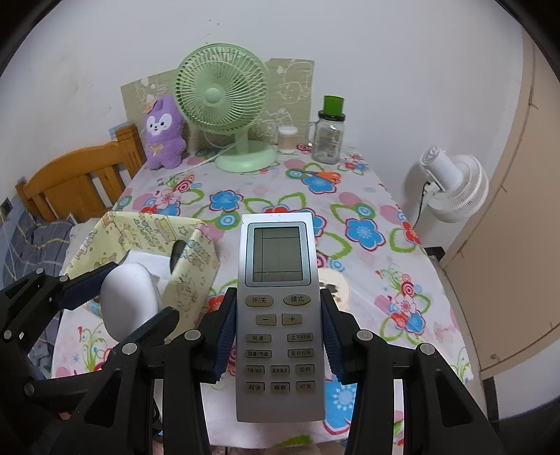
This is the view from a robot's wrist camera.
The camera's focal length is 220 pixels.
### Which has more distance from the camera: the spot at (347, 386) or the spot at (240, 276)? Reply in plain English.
I'd go with the spot at (347, 386).

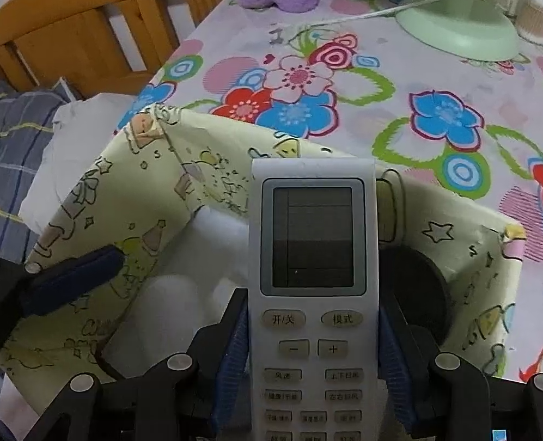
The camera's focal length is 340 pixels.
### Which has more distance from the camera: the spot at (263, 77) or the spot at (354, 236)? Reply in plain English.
I'd go with the spot at (263, 77).

